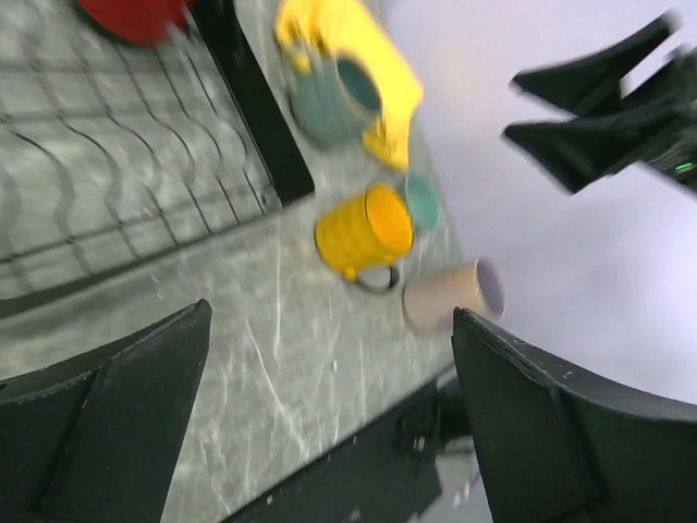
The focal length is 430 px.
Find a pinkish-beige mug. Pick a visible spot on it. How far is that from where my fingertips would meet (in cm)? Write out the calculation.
Where the fingertips would meet: pixel (329, 315), depth ≈ 14.9 cm
Pinkish-beige mug: pixel (471, 286), depth ≈ 53.2 cm
Ahead = object depth - fingertip depth = 53.2 - 14.9 = 38.3 cm
Right of the fingertips ≈ 16.1 cm
Down from the fingertips ≈ 1.0 cm
Total distance = sqrt(ahead^2 + right^2 + down^2) = sqrt(38.3^2 + 16.1^2 + 1.0^2) = 41.6 cm
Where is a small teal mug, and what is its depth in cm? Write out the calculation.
Location: (334, 98)
Edge pixels: (324, 55), (345, 143)
Span in the image = sqrt((345 - 324)^2 + (143 - 55)^2) = 90 px
Actual span ≈ 10.4 cm
Depth = focal length * actual span / span in the image = 430 * 10.4 / 90 = 49.7 cm
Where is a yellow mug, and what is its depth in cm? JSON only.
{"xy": [366, 231], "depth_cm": 45.3}
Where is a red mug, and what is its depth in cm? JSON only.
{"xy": [138, 22], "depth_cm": 35.1}
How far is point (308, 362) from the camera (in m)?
0.443
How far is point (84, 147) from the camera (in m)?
0.328
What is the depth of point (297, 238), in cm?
48.5
